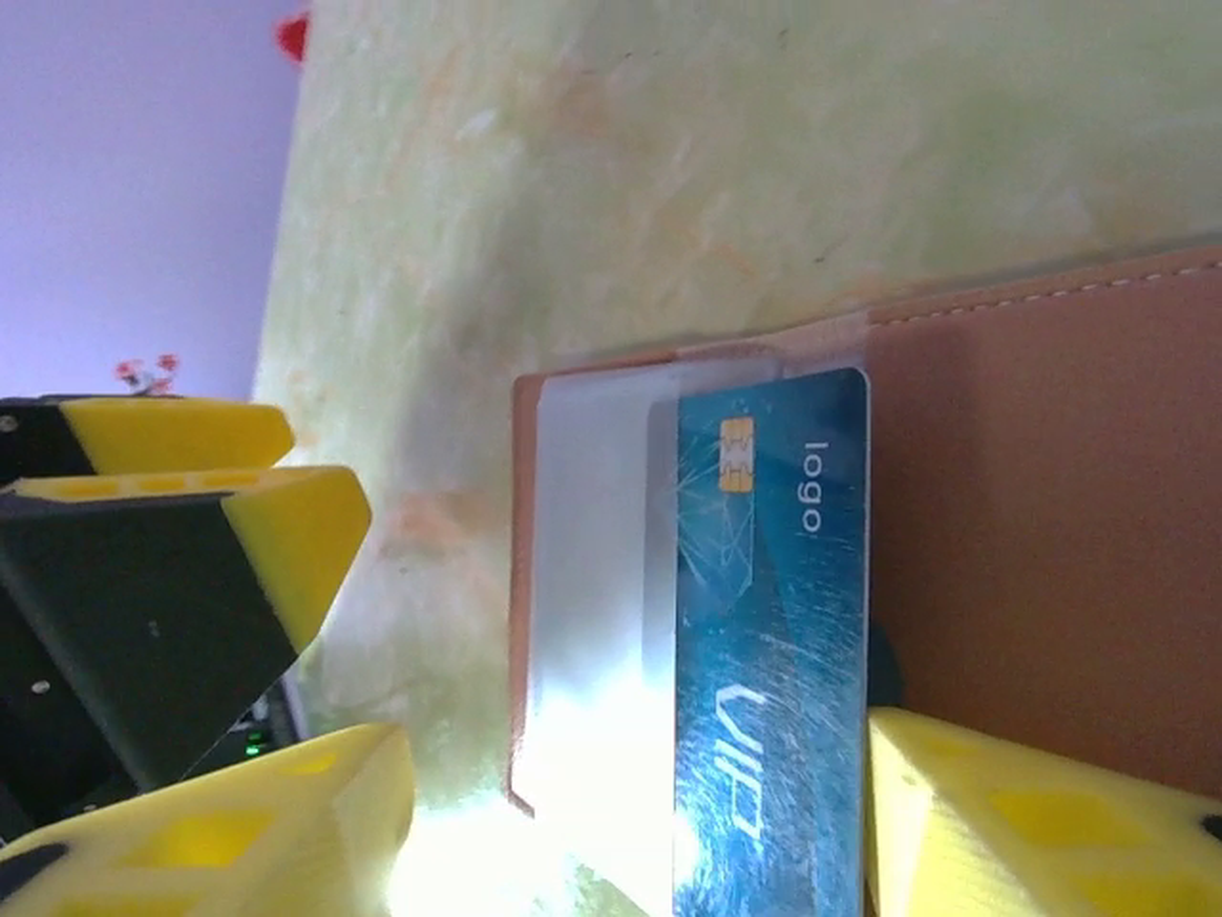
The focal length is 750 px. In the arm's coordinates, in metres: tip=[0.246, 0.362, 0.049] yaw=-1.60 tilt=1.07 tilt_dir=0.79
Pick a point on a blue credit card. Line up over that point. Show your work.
Blue credit card: at (774, 631)
Where the gripper would land: (733, 735)
Offset right in the picture: about 0.010 m
Offset up in the picture: about 0.014 m
Picture right, in the arm's axes = (cos(yaw), sin(yaw)) = (cos(-1.60), sin(-1.60)) = (-0.029, -1.000)
Picture up, in the arm's axes = (-sin(yaw), cos(yaw)) = (1.000, -0.029)
Move = offset right * picture right + offset up * picture up = 0.010 * (-0.029, -1.000) + 0.014 * (1.000, -0.029) = (0.014, -0.010) m
Target = tip + move = (0.246, 0.362) + (0.014, -0.010) = (0.260, 0.352) m
Distance to move = sqrt(0.014^2 + (-0.010)^2) = 0.017 m
Lined up already (within 0.02 m)? 0.017 < 0.02, so yes
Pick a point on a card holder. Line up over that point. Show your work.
Card holder: at (1032, 516)
Where the gripper would land: (733, 735)
Offset right in the picture: about 0.035 m
Offset up in the picture: about 0.027 m
Picture right, in the arm's axes = (cos(yaw), sin(yaw)) = (cos(-1.60), sin(-1.60)) = (-0.029, -1.000)
Picture up, in the arm's axes = (-sin(yaw), cos(yaw)) = (1.000, -0.029)
Move = offset right * picture right + offset up * picture up = 0.035 * (-0.029, -1.000) + 0.027 * (1.000, -0.029) = (0.026, -0.036) m
Target = tip + move = (0.246, 0.362) + (0.026, -0.036) = (0.272, 0.326) m
Distance to move = sqrt(0.026^2 + (-0.036)^2) = 0.044 m
Lined up already (within 0.02 m)? 0.044 >= 0.02, so no
